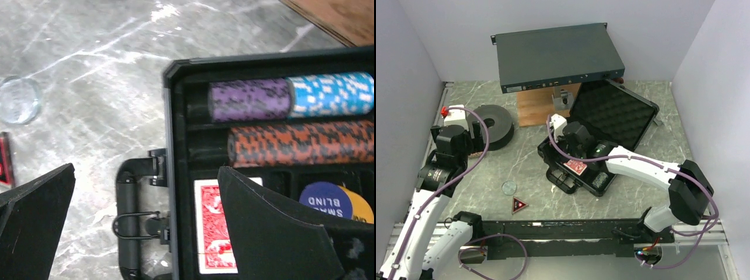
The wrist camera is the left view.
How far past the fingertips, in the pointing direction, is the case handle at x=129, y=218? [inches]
0.9
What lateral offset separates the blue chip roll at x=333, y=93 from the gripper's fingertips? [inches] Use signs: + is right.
6.5
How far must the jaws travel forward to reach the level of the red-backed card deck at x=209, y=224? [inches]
0.5
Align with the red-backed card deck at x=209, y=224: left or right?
right
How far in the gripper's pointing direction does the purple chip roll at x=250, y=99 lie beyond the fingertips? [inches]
3.7
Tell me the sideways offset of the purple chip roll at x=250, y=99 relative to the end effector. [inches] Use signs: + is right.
3.6
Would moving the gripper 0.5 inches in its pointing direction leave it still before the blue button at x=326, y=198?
Yes.
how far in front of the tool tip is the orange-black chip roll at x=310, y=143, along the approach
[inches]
2.4
